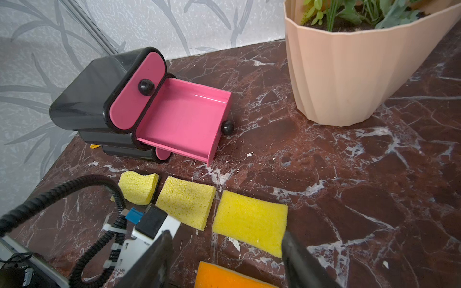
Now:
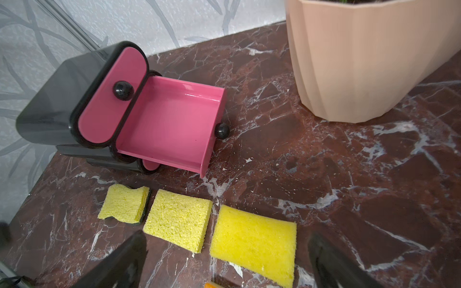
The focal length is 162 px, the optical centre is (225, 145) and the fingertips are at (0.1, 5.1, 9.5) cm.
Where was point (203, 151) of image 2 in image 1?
[210, 144]
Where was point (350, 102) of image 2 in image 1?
[335, 108]
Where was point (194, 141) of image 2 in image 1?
[202, 135]
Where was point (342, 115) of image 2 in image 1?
[329, 119]
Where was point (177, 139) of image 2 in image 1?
[187, 133]
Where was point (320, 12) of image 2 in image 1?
[310, 36]
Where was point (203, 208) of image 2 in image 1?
[208, 193]
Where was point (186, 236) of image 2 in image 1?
[191, 215]
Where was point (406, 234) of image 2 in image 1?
[377, 216]
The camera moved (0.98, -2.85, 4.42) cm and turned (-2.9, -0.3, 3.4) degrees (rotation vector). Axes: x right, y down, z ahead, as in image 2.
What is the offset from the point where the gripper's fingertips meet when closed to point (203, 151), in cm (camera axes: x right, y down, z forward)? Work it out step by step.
Same point in image 1: (210, 144)
Lens distortion: small
With the camera's turn undone = (210, 144) rotated by (2.9, 0.3, -3.4) degrees = (211, 137)
Disparity in y = 137 − 151 = -14 px
Pixels from centre = 137 − 145 = -8 px
Depth = (focal length × move down − pixels from centre × move ahead) ÷ disparity = (162 × (-2.85) − (-8) × 4.42) ÷ (-14) = (-461.7 − (-35.36)) ÷ (-14) = -426.34 ÷ (-14) = 30.5 cm
Right of the camera = (x − centre x) × depth ÷ focal length = (203 − 225) × 30.5 ÷ 162 = -4.1 cm
Down from the camera = (y − centre y) × depth ÷ focal length = (151 − 145) × 30.5 ÷ 162 = 1.1 cm
From the fingertips = (right, down, depth) − fingertips = (-4.1, 1.1, 30.5) − (0.1, 5.1, 9.5) = (-4.2, -4.0, 21.0) cm
If I closed now, would that point be between the fingertips? no
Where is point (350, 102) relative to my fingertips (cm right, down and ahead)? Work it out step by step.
Same point in image 1: (335, 108)
Lens distortion: small
With the camera's turn undone = (335, 108) rotated by (2.9, 0.3, -3.4) degrees = (335, 92)
Disparity in x = 335 − 350 = -15 px
Pixels from centre = 335 − 225 = 110 px
Depth = (focal length × move right − pixels from centre × move ahead) ÷ disparity = (162 × 0.98 − 110 × 4.42) ÷ (-15) = (158.76 − 486.2) ÷ (-15) = -327.44 ÷ (-15) = 21.8 cm
Right of the camera ≈ 16.9 cm
Down from the camera ≈ -5.4 cm
From the fingertips = (right, down, depth) − fingertips = (16.9, -5.4, 21.8) − (0.1, 5.1, 9.5) = (16.8, -10.5, 12.3) cm
If I closed now, would that point be between the fingertips? no
